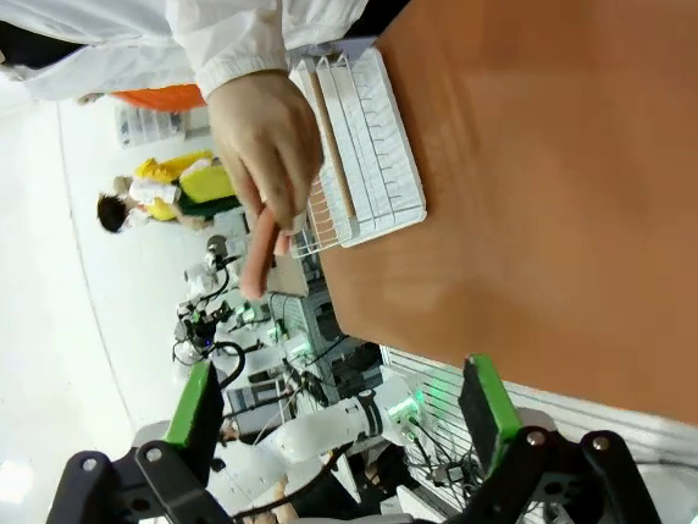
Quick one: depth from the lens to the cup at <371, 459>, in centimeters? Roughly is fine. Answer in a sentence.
This photo doesn't show any cup.

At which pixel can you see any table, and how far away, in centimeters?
<564, 169>, 44 cm

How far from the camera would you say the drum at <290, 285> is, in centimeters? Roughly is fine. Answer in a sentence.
The camera can't see the drum from here.

